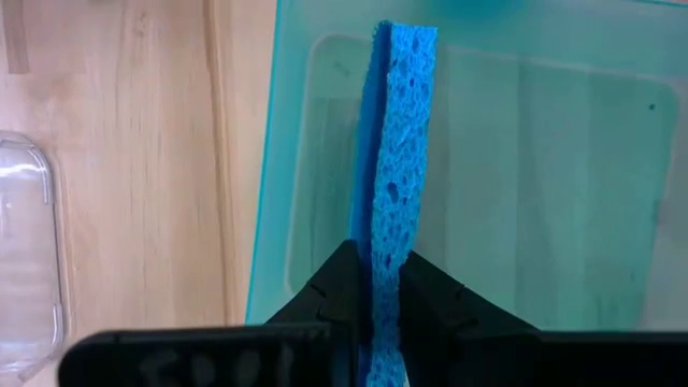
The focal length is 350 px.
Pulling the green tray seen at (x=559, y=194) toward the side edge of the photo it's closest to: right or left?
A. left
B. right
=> B.
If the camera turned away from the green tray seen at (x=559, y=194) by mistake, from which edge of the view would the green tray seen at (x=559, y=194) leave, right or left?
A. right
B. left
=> A.
